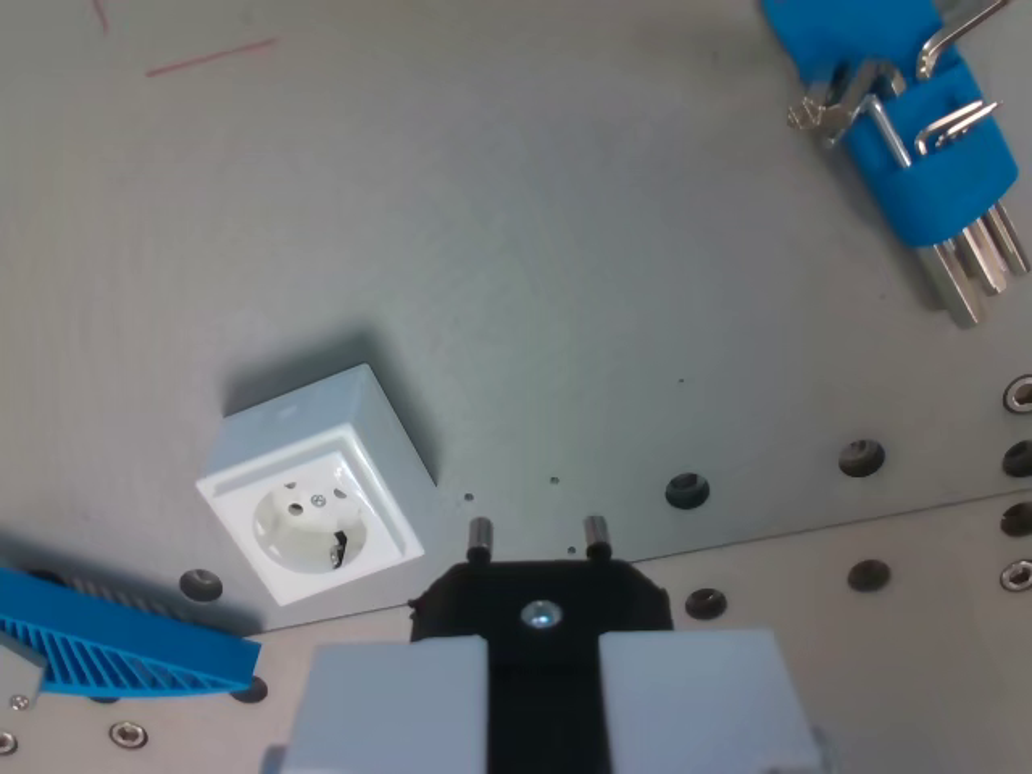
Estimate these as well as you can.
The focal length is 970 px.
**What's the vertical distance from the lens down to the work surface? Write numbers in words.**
thirty-three centimetres

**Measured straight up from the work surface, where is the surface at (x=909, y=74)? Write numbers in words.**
two centimetres

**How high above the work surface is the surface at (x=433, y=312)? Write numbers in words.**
zero centimetres

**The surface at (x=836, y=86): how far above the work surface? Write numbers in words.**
four centimetres

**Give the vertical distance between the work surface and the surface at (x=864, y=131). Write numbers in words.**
two centimetres

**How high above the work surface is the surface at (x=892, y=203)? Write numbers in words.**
two centimetres

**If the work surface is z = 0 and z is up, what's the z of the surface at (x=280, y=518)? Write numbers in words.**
four centimetres

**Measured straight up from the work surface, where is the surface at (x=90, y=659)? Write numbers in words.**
three centimetres

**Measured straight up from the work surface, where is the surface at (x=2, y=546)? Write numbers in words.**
zero centimetres

